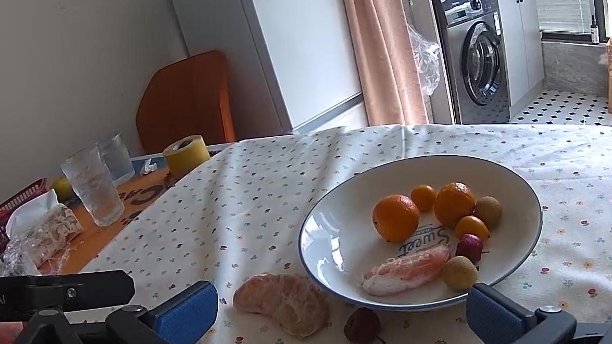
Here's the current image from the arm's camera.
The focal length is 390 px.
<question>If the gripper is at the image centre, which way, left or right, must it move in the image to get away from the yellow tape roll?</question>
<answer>Right</answer>
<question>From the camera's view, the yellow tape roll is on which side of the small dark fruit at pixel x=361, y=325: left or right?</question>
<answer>Left</answer>
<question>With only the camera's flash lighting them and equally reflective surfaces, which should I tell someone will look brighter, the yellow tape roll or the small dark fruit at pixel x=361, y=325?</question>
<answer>The small dark fruit</answer>
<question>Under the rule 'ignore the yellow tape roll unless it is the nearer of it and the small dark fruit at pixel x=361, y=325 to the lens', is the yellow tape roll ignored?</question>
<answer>Yes</answer>
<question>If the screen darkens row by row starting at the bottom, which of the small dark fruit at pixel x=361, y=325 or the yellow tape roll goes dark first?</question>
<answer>The small dark fruit</answer>
